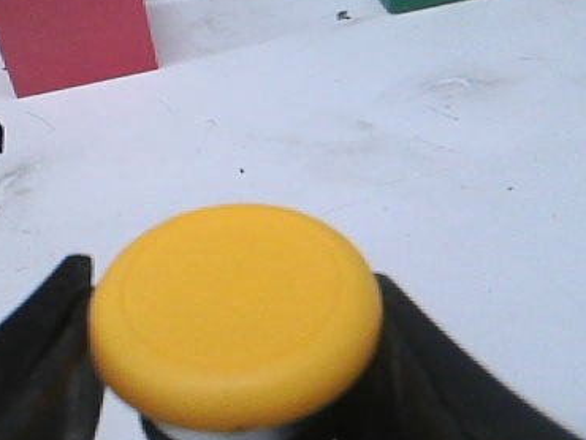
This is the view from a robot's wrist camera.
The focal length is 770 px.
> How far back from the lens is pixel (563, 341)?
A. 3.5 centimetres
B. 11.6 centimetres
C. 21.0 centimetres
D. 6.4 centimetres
C
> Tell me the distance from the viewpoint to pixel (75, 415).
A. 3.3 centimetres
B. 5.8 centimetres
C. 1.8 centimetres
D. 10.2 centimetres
D
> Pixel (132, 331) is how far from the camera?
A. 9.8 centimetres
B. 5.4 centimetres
A
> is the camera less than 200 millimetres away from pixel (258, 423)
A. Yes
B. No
A
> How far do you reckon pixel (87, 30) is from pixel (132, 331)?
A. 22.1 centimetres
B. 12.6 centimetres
A
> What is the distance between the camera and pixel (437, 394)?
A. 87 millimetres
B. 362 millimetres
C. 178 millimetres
A
